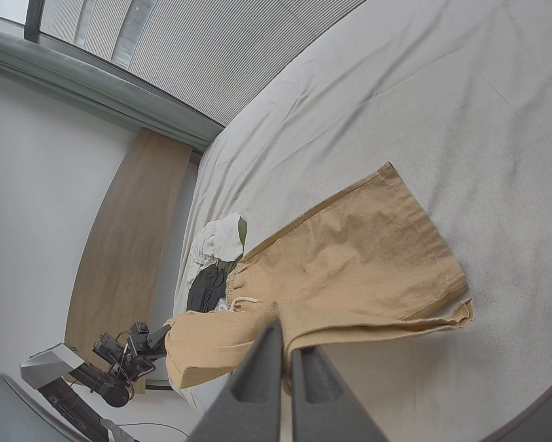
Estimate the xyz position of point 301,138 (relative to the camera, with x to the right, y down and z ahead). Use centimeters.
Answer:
(7.1, -23.0, 54.3)

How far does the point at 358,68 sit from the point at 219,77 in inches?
36.89

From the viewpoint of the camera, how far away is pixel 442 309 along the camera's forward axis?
19.6 cm

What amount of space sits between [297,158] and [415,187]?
1.053ft

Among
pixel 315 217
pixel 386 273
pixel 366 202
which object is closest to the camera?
pixel 386 273

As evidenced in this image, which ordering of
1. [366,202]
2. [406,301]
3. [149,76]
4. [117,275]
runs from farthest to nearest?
[149,76] → [117,275] → [366,202] → [406,301]

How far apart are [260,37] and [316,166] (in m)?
0.94

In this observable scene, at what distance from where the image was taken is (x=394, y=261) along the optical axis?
0.873 ft

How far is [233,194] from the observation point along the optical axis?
752 mm

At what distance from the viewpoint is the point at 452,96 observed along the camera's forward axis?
0.808 feet

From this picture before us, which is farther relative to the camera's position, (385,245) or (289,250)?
(289,250)

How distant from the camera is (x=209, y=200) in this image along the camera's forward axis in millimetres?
929

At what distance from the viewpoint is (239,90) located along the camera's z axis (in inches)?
44.05

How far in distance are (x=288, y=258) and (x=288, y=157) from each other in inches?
11.55

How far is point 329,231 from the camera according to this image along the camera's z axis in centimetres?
37.0

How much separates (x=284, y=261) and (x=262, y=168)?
34.5cm

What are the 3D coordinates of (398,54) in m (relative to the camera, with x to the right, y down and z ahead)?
(0.294, -0.403, 0.358)

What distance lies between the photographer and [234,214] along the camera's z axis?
68.2 cm

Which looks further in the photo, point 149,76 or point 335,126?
point 149,76

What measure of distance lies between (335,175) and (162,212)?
1.05 metres

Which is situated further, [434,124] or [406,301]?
[434,124]

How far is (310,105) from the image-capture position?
56.9cm

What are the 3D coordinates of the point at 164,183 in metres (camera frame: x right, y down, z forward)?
(-0.697, -0.229, 1.175)
